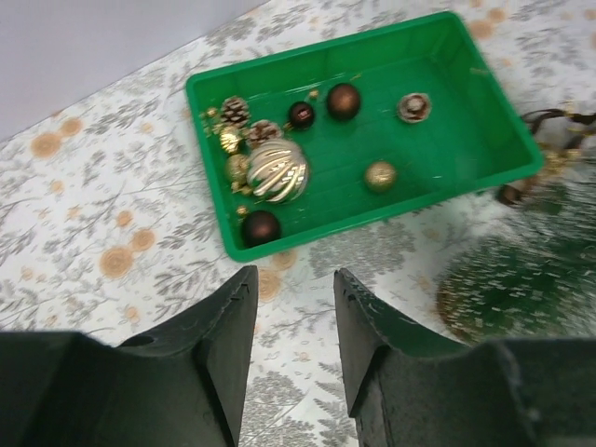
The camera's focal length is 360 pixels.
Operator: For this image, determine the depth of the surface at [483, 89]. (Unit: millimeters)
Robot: 455 mm
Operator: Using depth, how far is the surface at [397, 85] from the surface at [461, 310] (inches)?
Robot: 13.0 in
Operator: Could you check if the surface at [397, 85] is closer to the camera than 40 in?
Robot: yes
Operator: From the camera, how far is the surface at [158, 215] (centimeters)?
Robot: 45.7 cm
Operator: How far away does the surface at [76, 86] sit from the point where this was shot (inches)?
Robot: 19.3 in
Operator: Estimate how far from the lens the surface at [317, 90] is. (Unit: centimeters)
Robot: 50.5 cm
